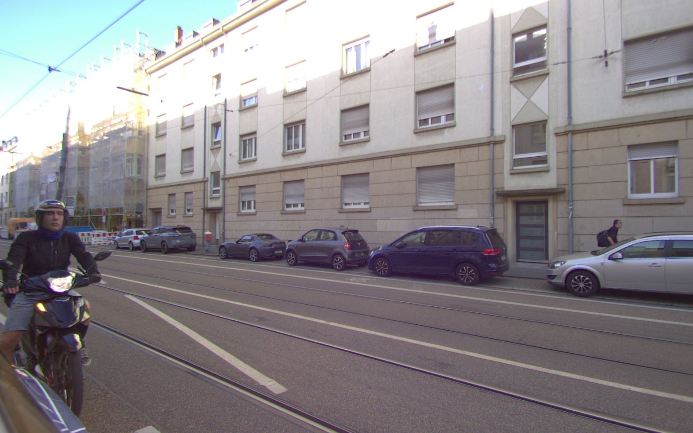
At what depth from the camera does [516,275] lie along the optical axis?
38.1 ft

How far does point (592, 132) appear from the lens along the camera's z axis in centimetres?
1200

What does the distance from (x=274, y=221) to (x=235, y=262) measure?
4.45m

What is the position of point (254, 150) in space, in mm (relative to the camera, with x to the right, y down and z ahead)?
(-5775, -4012, 22760)

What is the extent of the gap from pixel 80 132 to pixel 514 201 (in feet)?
134

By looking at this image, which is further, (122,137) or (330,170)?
(122,137)

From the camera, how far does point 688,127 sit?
10643mm

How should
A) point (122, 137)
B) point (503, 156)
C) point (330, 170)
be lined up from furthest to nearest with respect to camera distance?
point (122, 137)
point (330, 170)
point (503, 156)

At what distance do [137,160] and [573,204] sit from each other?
32018mm

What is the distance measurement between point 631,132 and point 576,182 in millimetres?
2009

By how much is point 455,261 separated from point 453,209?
15.2 feet

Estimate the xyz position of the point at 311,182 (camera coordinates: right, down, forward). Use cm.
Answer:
(-189, -176, 1942)

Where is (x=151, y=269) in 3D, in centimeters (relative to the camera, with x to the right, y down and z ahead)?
(-686, 183, 1272)

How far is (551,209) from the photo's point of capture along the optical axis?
12.7 m

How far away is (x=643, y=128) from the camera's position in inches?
442

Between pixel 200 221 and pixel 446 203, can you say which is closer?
pixel 446 203

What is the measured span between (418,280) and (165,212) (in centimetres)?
2429

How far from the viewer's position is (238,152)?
2337 cm

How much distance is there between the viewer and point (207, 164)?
25.5 m

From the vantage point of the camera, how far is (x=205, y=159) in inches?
1008

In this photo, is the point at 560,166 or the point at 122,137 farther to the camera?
the point at 122,137

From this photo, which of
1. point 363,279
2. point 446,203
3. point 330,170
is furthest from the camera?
point 330,170

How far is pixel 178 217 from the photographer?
2767 cm
